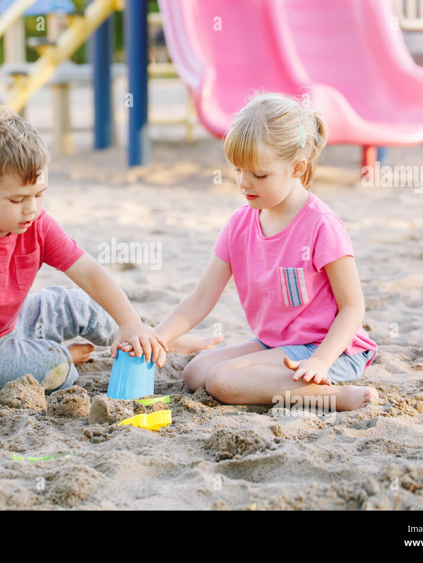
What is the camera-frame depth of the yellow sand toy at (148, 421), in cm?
213.3
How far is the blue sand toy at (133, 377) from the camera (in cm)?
234.8
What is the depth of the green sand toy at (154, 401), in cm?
234.6
